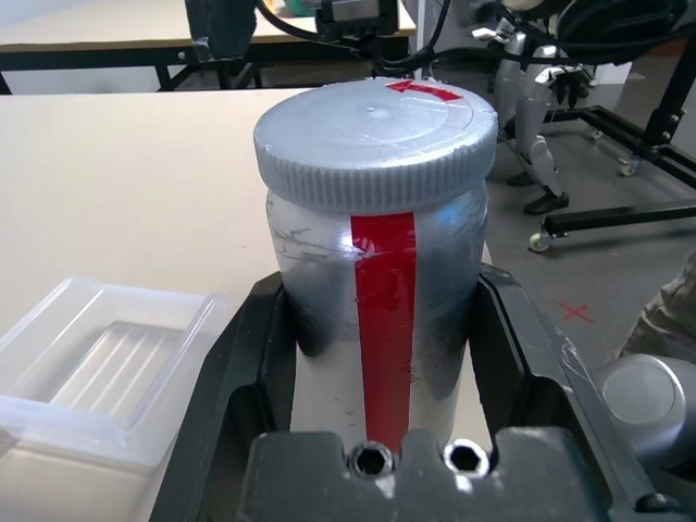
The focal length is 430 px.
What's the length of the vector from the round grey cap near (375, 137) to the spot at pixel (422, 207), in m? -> Around 0.016 metres.
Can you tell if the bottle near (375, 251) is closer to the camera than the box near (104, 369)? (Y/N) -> Y.
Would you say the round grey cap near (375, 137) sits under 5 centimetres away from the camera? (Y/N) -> N.
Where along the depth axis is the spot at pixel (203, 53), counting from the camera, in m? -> Around 0.136 metres.
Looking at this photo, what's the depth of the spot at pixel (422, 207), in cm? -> Around 7.8 centimetres.
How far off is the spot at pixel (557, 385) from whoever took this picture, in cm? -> Around 7.6 centimetres.
